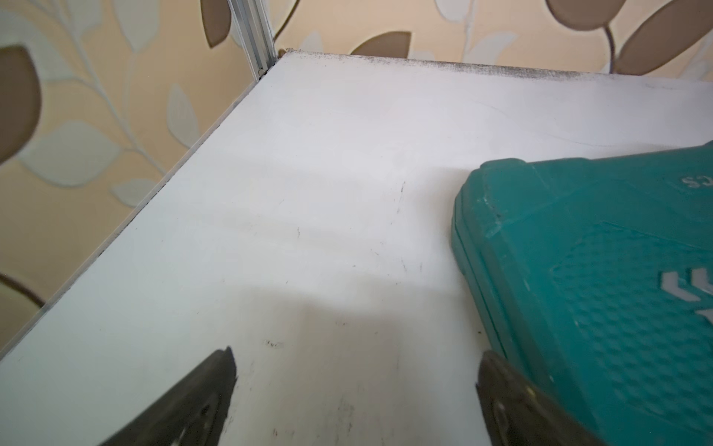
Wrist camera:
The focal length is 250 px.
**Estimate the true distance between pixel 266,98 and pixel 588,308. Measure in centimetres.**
35.3cm

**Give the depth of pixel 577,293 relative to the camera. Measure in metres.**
0.111m

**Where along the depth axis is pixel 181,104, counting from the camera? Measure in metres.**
0.310m

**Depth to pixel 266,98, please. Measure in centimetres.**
32.0cm

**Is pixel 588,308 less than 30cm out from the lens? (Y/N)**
Y

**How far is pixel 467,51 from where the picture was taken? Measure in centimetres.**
34.1cm

